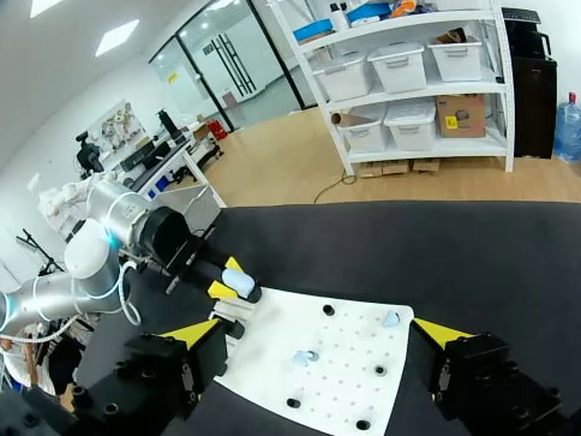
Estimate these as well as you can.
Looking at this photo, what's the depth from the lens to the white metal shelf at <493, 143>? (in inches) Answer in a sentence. It's roughly 50.6 inches from the lens.
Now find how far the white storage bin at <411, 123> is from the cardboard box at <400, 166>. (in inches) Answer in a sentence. It's about 14.3 inches.
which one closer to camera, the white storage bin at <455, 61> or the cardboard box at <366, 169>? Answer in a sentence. That would be the white storage bin.
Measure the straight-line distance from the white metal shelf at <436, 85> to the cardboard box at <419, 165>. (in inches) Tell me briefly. ~22.7 inches
